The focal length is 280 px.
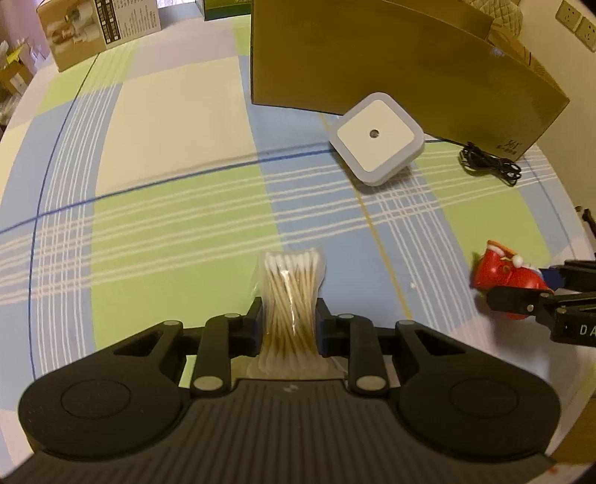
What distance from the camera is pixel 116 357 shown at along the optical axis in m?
0.06

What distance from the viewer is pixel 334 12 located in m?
0.15

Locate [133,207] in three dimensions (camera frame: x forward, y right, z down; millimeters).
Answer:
(193, -123, -23)

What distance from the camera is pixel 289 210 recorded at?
206 millimetres

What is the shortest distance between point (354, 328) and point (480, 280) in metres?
0.15

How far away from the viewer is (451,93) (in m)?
0.20

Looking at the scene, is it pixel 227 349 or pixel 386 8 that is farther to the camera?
pixel 386 8

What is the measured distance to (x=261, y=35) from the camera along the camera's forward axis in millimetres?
175

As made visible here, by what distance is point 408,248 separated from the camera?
202mm

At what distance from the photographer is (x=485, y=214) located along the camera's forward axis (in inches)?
8.94

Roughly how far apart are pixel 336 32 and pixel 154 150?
0.596 feet

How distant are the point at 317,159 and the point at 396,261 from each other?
0.349 ft

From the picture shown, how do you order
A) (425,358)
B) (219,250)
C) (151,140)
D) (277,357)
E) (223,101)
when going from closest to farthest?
(425,358)
(277,357)
(219,250)
(151,140)
(223,101)

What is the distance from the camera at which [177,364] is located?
81mm

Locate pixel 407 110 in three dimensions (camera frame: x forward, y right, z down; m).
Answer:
(0.233, 0.113, -0.123)

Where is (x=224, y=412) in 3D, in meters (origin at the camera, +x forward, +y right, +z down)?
(0.050, -0.014, 0.038)

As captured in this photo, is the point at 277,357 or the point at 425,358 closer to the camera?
the point at 425,358

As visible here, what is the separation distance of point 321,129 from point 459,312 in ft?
0.66

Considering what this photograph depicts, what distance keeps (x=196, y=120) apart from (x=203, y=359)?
0.750 ft

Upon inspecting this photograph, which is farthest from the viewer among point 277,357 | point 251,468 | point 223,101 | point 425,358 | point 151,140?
point 223,101

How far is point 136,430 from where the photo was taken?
0.04 meters

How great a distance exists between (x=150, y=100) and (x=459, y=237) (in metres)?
0.33

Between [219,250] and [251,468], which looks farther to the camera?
[219,250]
